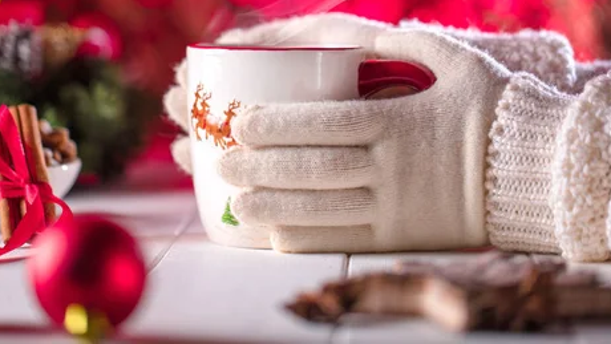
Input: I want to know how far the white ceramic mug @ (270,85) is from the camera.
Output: 83.2 cm
